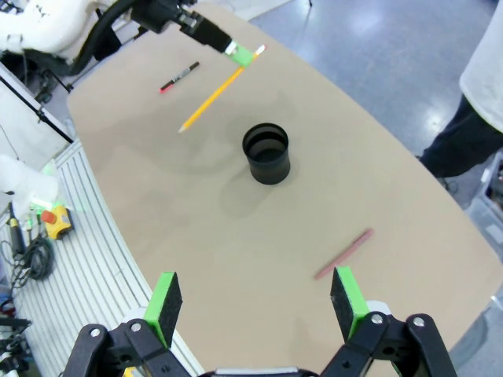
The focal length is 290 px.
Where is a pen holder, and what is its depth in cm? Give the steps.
Location: (266, 140)
Opposite edges: (264, 123), (268, 183)
Size in pixels = sqrt((268 - 264)**2 + (183 - 123)**2) = 60 px
Real size ~ 11.6 cm
Depth = focal length * real size / size in pixels = 290 * 11.6 / 60 = 56.1 cm
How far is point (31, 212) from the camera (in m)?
0.734
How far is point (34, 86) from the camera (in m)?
2.369
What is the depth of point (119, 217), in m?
0.602
